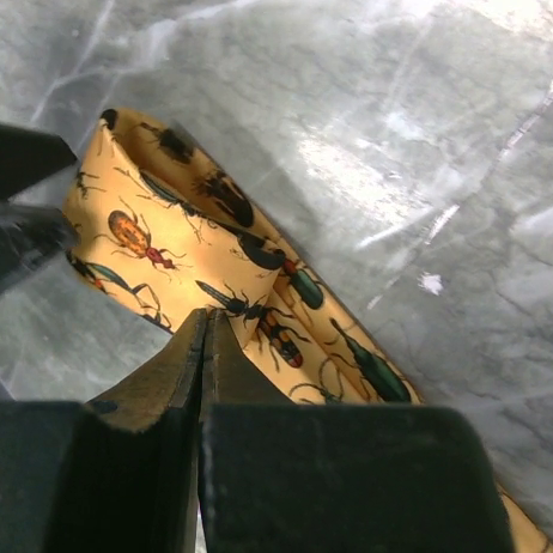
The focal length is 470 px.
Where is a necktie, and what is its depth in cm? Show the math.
Position in the image: (176, 242)
Edges: (78, 173), (405, 378)
Size in the image = √((405 − 78)² + (378 − 173)²) = 386 px
Real size ≈ 11.7 cm
Depth = focal length × real size ÷ size in the image = 470 × 11.7 ÷ 386 = 14.2 cm
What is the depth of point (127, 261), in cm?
14.7
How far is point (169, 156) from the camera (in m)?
0.15
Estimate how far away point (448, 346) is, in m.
0.13
